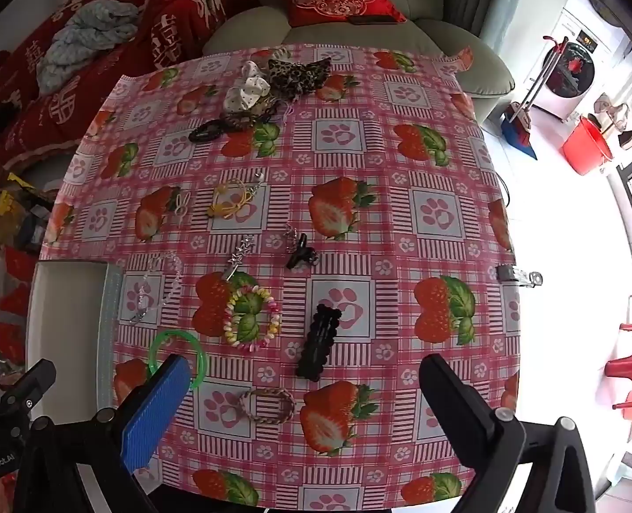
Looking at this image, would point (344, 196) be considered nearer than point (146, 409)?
No

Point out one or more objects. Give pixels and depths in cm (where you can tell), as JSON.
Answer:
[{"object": "braided bracelet", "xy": [266, 404]}, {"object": "pastel bead bracelet", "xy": [250, 316]}, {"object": "green bangle", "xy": [200, 356]}, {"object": "red bucket", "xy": [586, 144]}, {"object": "black hair clip", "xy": [319, 340], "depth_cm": 27.2}]

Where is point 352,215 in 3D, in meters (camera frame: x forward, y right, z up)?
(0.324, 0.044, 0.050)

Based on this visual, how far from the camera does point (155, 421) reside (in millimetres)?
69

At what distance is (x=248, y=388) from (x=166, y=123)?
45.3 cm

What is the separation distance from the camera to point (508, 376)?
258 millimetres

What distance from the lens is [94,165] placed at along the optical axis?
37.7 cm

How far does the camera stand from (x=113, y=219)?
1.101 ft

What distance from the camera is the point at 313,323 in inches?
11.02

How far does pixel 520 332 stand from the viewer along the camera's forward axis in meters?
0.28

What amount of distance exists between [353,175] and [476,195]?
18.4 centimetres

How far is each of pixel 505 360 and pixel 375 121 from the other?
0.38 m

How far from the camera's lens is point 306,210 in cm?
32.8

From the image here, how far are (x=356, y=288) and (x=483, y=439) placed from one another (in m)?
0.24

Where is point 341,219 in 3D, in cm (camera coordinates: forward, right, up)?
(32.2, 3.1, 4.4)

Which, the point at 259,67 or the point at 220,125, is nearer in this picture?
the point at 220,125

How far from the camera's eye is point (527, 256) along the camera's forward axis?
3.047 feet

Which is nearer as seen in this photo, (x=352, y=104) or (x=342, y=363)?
(x=342, y=363)
